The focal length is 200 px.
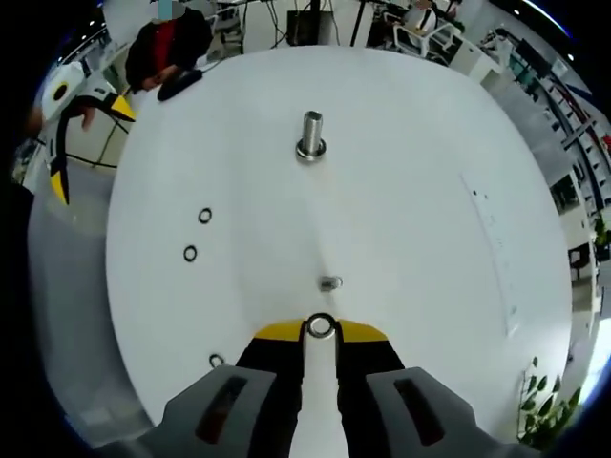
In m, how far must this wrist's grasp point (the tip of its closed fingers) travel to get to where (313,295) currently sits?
0.07

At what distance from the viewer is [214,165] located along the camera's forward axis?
0.752 ft

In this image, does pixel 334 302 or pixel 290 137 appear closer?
pixel 334 302

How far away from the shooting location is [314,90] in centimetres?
28.4

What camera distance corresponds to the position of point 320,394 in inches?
6.45

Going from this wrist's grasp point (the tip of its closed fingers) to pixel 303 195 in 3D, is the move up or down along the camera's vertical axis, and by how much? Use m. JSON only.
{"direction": "up", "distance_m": 0.105}

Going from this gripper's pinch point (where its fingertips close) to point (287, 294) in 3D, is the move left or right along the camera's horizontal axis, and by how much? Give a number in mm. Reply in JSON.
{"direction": "left", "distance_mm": 29}

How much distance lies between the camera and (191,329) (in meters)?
0.17

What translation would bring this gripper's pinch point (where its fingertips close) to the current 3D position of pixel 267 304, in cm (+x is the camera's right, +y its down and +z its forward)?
(-4.9, 0.9, 6.4)

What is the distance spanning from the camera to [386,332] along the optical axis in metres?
0.19

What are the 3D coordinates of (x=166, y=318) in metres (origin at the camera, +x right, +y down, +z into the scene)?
(-0.167, 0.097, 0.173)

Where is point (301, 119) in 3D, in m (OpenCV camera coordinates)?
(-0.017, -0.164, 0.259)

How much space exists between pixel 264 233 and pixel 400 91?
38.4cm

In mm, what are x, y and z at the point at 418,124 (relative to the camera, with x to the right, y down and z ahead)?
(184, -190, 282)

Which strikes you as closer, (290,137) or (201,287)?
(201,287)

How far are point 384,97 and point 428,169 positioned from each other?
16.5cm

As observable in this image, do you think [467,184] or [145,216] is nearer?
[145,216]

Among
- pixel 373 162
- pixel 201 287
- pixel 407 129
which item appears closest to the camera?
pixel 201 287

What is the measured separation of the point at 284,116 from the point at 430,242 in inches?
10.36

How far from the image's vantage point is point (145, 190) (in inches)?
8.41

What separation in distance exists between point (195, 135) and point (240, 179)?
12.6 cm

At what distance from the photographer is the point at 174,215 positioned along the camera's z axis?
0.21 meters

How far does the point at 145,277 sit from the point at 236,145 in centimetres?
20.9

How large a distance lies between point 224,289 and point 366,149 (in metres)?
0.24

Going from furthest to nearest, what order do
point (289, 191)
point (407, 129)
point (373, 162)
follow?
1. point (407, 129)
2. point (373, 162)
3. point (289, 191)

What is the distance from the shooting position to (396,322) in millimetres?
191

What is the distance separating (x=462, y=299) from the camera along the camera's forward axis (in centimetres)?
20.2
